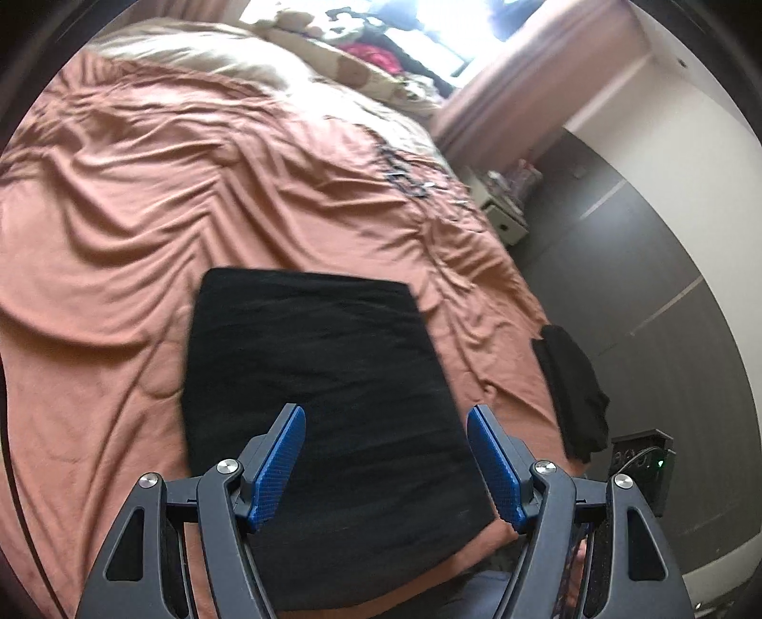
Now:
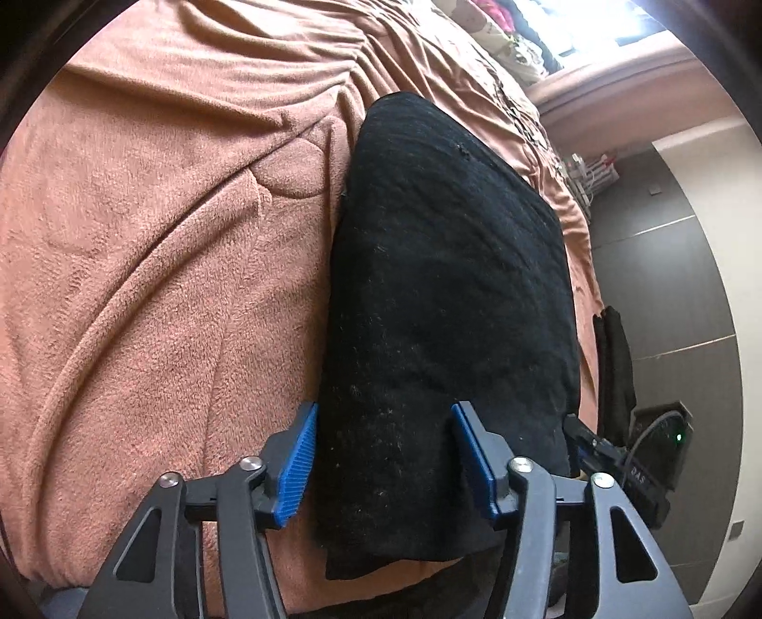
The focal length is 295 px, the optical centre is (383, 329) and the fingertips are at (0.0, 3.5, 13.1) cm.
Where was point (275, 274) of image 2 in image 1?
[167, 453]
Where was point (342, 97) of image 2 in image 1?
[190, 278]
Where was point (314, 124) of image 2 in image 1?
[168, 325]
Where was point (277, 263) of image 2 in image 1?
[167, 446]
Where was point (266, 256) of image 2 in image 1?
[160, 444]
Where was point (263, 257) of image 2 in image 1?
[158, 444]
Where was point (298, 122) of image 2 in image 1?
[155, 333]
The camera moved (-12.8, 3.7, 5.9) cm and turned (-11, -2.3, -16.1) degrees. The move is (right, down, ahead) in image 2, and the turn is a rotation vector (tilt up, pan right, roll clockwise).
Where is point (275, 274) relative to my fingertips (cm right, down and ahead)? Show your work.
Same point in image 1: (167, 453)
Lens distortion: too large to triangulate
Depth by eye ≈ 12.6 cm
Right of the camera ≈ -4.9 cm
Down from the camera ≈ -2.5 cm
From the fingertips = (right, down, depth) − fingertips = (-4.9, -2.5, 12.6) − (0.0, 3.5, 13.1) = (-4.9, -6.0, -0.5) cm
Between the fingers? no
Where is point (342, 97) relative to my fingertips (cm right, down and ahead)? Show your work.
Same point in image 1: (190, 278)
Lens distortion: too large to triangulate
Depth by eye ≈ 18.6 cm
Right of the camera ≈ -3.4 cm
Down from the camera ≈ -19.2 cm
From the fingertips = (right, down, depth) − fingertips = (-3.4, -19.2, 18.6) − (0.0, 3.5, 13.1) = (-3.4, -22.7, 5.5) cm
Between the fingers? no
